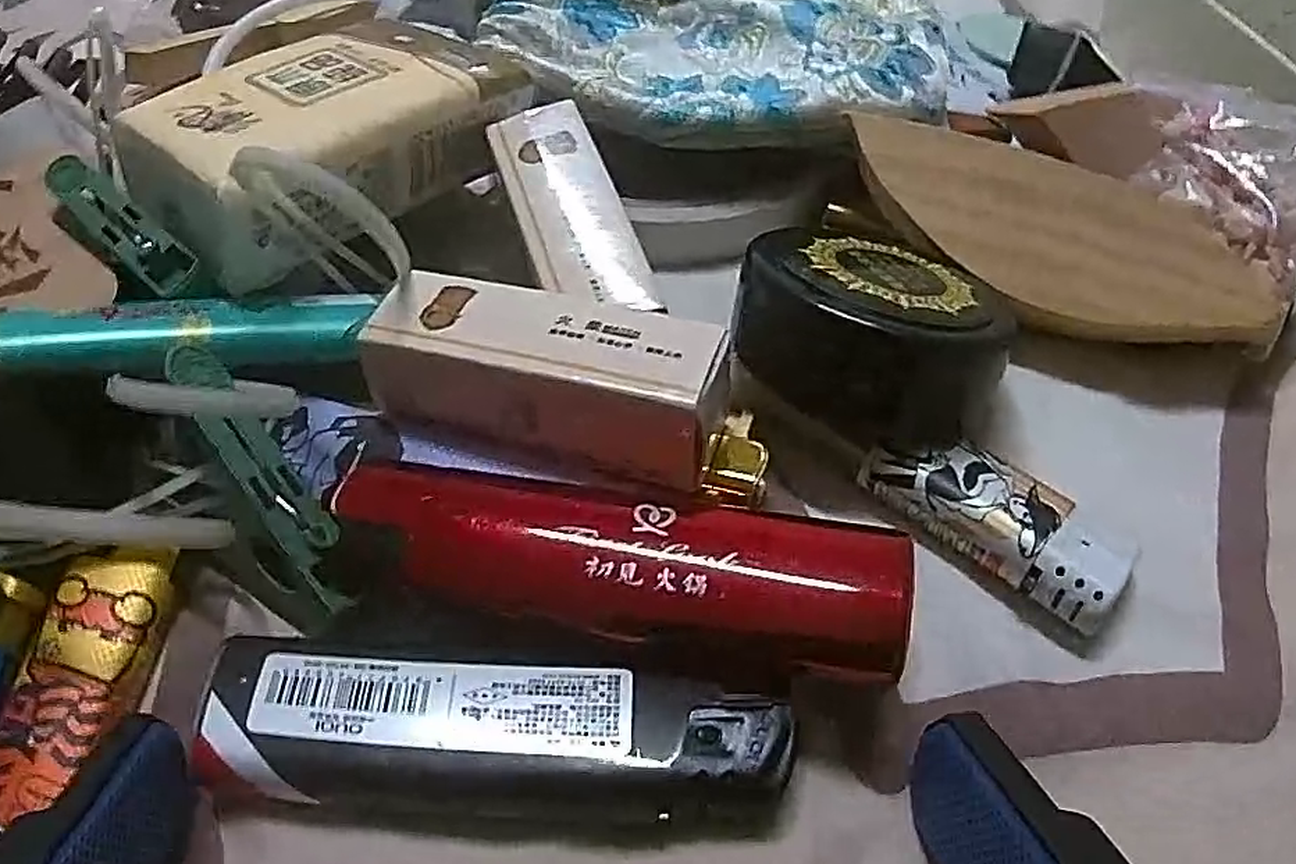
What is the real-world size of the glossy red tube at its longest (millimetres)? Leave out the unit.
72

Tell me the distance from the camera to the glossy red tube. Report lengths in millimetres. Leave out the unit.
104

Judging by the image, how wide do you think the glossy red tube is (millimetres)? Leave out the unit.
19

